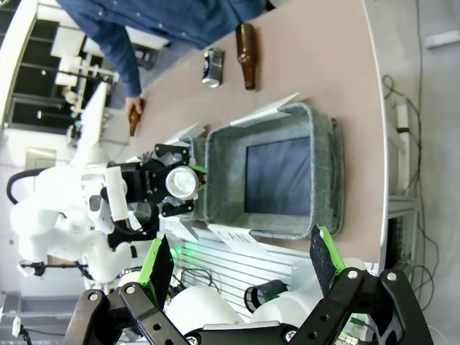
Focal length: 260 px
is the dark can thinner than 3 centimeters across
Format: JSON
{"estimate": false}

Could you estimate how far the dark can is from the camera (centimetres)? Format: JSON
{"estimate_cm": 72.1}

